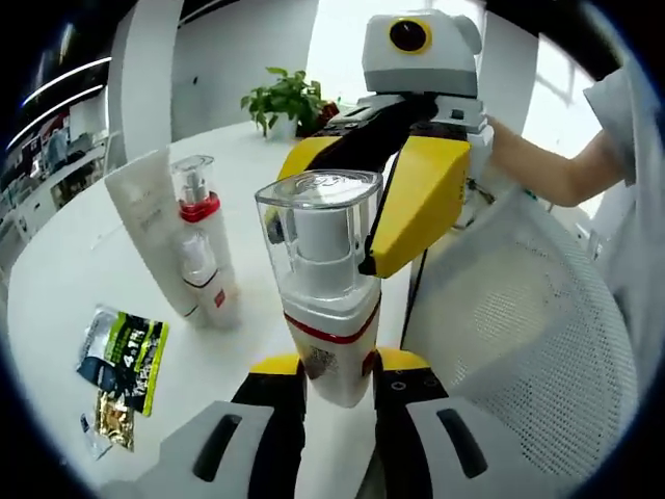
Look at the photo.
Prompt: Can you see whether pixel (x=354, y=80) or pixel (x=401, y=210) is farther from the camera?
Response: pixel (x=354, y=80)

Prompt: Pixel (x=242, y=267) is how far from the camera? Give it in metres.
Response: 0.288

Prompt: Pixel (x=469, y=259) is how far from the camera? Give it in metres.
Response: 0.239

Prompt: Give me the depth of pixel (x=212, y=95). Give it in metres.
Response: 2.077

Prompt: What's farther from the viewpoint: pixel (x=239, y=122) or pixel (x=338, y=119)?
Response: pixel (x=239, y=122)

